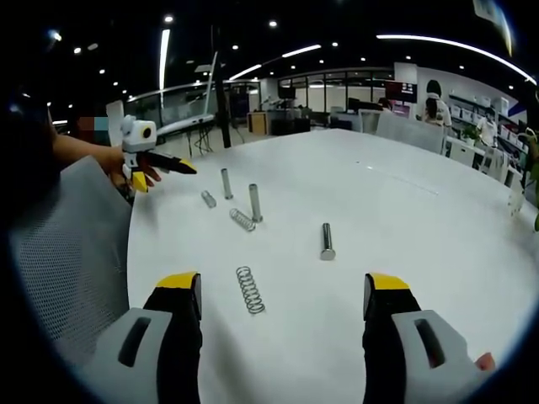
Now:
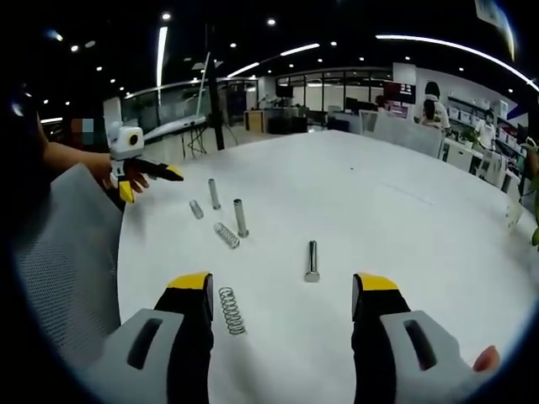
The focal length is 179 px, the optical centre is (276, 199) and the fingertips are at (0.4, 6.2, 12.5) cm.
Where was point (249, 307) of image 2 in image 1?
[267, 286]
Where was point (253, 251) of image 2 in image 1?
[267, 235]
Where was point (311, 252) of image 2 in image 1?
[325, 233]
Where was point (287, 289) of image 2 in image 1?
[302, 268]
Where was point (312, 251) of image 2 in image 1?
[325, 232]
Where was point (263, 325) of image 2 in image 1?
[278, 306]
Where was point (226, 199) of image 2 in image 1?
[239, 188]
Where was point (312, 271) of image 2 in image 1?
[328, 248]
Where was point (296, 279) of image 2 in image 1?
[310, 258]
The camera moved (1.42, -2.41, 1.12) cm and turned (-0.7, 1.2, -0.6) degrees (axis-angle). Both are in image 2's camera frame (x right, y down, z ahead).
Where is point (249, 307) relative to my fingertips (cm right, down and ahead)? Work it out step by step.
Match in image 1: (267, 286)
Lens distortion: too large to triangulate
Estimated depth ≈ 15.9 cm
Right of the camera ≈ -2.7 cm
Down from the camera ≈ 11.2 cm
Offset = (right, down, depth) − fingertips = (-2.7, 11.2, 15.9) − (0.4, 6.2, 12.5) = (-3.1, 5.0, 3.4) cm
Is that point where the fingertips would close? no
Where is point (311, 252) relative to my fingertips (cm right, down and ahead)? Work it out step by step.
Match in image 1: (325, 233)
Lens distortion: small
Without the rotation = (325, 233) rotated by (0.7, -1.2, 0.6) degrees = (321, 231)
Parallax in y = 231 − 252 = -21 px
Pixels from centre = 231 − 199 = 32 px
Depth = (focal length × move down − pixels from centre × move ahead) ÷ parallax = (179 × (-2.41) − 32 × 1.12) ÷ (-21) = (-431.39 − 35.84) ÷ (-21) = -467.23 ÷ (-21) = 22.2 cm
Right of the camera ≈ 4.6 cm
Down from the camera ≈ 6.9 cm
Offset = (right, down, depth) − fingertips = (4.6, 6.9, 22.2) − (0.4, 6.2, 12.5) = (4.2, 0.7, 9.7) cm
Is that point where the fingertips would close? no
